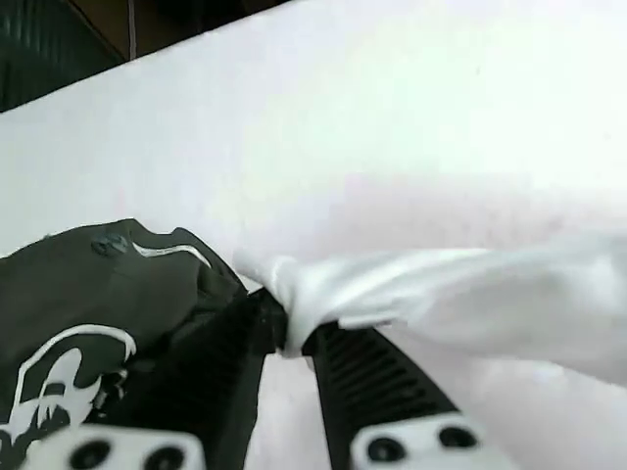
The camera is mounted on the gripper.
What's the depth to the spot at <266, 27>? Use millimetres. 442 millimetres
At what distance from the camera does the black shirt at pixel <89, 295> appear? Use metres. 0.315 metres
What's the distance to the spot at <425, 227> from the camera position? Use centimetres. 33.7 centimetres
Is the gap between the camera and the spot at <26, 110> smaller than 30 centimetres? No
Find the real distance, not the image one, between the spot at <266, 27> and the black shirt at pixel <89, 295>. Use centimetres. 29.9 centimetres
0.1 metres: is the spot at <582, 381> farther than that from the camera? Yes
